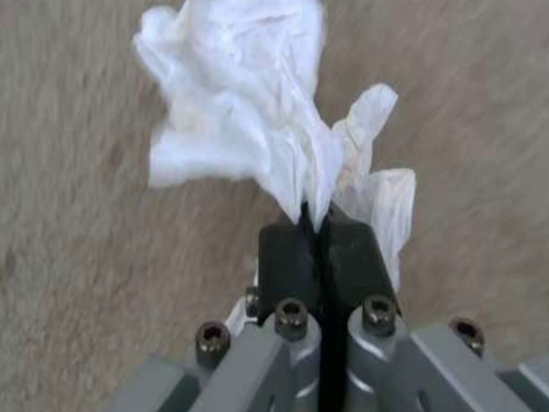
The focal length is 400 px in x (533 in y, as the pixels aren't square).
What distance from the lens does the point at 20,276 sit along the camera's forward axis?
12.6 cm

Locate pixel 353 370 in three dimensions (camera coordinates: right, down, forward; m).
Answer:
(0.019, 0.029, 0.092)

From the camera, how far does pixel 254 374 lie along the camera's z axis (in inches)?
2.93

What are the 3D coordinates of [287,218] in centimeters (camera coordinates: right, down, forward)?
(0.4, 0.3, 12.5)

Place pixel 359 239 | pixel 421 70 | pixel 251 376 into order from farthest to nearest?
1. pixel 421 70
2. pixel 359 239
3. pixel 251 376

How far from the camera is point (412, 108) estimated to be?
0.15 metres

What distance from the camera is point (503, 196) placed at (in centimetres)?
14.3

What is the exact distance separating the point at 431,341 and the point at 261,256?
0.05m

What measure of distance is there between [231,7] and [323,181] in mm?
57

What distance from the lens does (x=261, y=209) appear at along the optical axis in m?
0.14

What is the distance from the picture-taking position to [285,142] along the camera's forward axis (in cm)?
12.9

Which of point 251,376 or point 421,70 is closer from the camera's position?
point 251,376

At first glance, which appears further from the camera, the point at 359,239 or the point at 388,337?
the point at 359,239

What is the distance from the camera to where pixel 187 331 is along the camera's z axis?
4.97 inches

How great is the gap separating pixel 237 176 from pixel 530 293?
0.11 m

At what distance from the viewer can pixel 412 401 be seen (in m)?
0.08

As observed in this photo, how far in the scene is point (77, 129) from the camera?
0.450 feet

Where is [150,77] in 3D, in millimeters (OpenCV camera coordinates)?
(-45, -35, 143)

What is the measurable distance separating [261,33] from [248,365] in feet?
0.30

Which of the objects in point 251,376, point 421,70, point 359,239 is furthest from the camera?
point 421,70

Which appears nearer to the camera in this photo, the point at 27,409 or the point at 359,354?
the point at 359,354

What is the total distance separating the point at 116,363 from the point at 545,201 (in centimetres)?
15.4

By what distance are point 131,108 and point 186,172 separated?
2.8 cm
